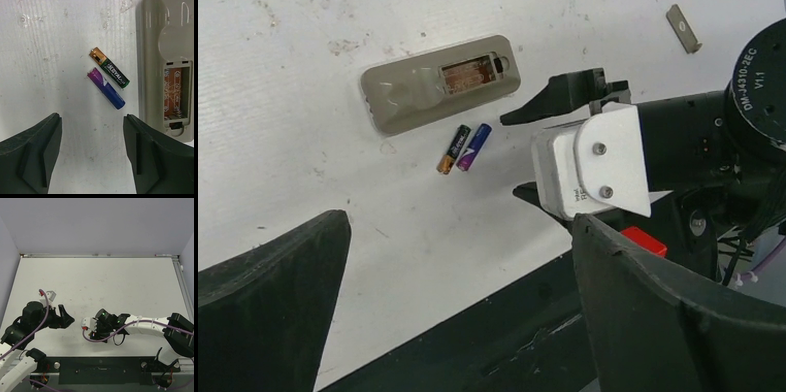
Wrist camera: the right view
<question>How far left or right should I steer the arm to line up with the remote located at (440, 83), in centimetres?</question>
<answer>Left 2 cm</answer>
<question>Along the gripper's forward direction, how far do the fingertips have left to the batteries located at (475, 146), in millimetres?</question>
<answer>164 mm</answer>
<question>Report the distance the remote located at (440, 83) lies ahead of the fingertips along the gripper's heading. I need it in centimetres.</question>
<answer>18 cm</answer>
